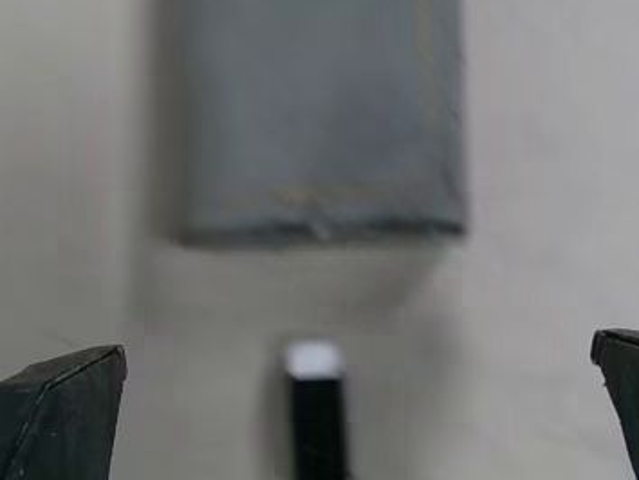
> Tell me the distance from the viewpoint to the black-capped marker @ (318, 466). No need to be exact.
0.15 metres
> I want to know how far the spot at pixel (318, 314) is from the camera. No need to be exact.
0.16 metres
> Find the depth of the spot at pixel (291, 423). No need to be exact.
0.15 metres
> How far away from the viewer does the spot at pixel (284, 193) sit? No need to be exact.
0.14 metres
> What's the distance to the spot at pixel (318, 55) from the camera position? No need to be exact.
0.14 metres
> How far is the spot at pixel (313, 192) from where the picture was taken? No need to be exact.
0.14 metres
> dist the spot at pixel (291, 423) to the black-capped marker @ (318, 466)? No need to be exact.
0.01 metres
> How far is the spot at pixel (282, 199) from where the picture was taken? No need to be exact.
0.14 metres
